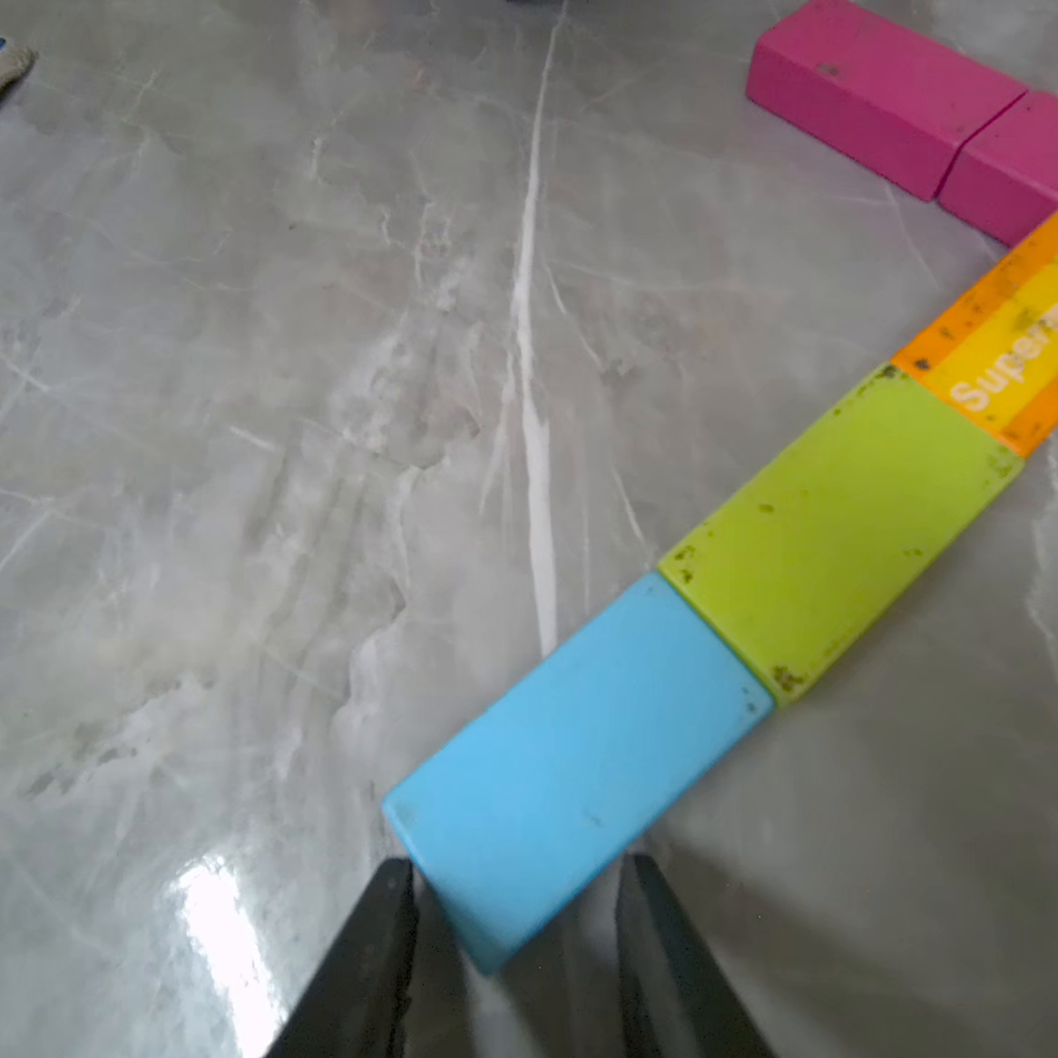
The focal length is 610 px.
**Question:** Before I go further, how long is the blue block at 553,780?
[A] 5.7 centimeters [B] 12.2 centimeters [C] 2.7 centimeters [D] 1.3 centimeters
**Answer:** [A]

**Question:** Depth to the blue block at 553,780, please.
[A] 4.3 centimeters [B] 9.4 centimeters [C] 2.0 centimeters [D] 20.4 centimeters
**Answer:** [B]

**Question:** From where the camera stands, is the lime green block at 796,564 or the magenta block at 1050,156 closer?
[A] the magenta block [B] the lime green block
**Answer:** [B]

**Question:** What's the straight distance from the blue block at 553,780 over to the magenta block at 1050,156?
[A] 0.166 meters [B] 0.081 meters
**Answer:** [A]

